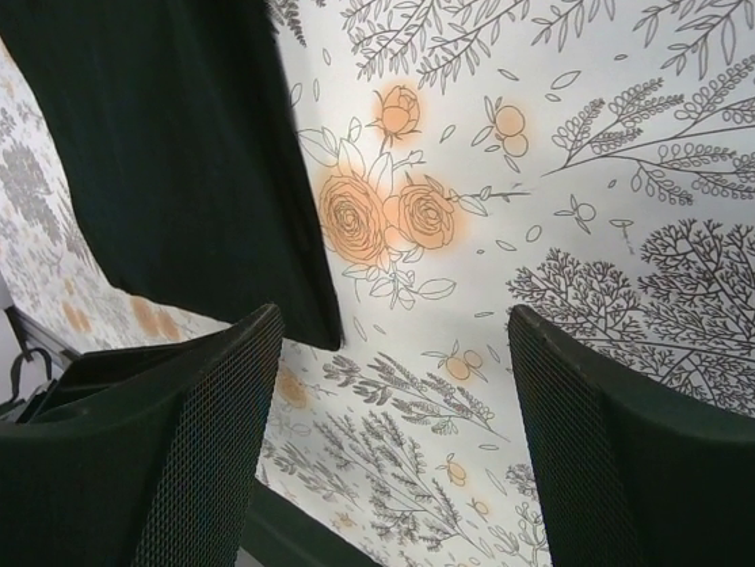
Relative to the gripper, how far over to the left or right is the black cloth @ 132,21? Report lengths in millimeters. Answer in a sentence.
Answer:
The lateral shift required before the jaws line up with the black cloth @ 132,21 is 132 mm to the left.
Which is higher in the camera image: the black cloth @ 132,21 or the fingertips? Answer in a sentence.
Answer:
In the camera image, the black cloth @ 132,21 appears higher than the fingertips.
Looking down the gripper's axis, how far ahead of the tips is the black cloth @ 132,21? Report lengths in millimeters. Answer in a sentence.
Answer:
The forward offset of the black cloth @ 132,21 from the gripper's fingertips along the gripper's pointing direction is 173 mm.
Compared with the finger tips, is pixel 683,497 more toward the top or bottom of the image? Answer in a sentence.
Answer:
Pixel 683,497 is closer to the bottom edge than the finger tips.
